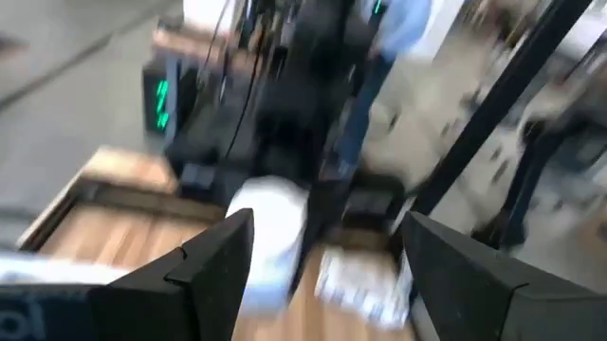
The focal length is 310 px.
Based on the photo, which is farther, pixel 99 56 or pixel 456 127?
pixel 456 127

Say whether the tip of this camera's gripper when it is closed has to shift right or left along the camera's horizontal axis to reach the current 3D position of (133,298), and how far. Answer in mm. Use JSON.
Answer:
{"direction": "left", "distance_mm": 34}

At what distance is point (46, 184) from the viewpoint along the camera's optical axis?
164.1cm

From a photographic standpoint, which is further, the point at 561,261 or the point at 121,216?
the point at 561,261

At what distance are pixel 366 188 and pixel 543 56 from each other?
1.490ft

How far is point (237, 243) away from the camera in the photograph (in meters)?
0.086

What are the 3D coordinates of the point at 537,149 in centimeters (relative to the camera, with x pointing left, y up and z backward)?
(-44.6, 4.6, -58.5)

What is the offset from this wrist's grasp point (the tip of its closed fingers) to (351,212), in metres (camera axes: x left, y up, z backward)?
(-0.027, -0.013, -0.137)

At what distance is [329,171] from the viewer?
238 millimetres

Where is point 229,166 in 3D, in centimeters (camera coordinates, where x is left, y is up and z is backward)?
(5.8, 0.5, -23.3)

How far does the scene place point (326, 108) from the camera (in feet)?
0.711

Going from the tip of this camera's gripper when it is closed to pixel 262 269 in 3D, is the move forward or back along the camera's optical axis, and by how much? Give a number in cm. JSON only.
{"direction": "forward", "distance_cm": 4.4}

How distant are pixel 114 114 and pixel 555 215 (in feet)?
12.598

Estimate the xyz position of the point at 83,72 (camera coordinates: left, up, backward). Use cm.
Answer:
(185.4, 84.4, -254.2)

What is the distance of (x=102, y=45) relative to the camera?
2976 mm

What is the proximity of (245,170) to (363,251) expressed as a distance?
1.946ft

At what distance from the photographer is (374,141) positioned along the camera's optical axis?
9.375 ft

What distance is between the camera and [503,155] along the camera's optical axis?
3133 millimetres

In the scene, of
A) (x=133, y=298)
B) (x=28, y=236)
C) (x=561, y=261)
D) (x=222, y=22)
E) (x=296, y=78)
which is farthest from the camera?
(x=561, y=261)

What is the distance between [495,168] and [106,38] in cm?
419.1

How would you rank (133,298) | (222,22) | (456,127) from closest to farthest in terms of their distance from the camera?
1. (133,298)
2. (222,22)
3. (456,127)

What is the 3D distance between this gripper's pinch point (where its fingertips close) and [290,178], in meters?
0.127

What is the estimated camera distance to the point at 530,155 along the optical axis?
0.592 meters

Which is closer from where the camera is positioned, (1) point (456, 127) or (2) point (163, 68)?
(2) point (163, 68)

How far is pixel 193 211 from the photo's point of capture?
698mm

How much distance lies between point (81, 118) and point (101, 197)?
188.4cm

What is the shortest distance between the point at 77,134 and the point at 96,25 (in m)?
2.017
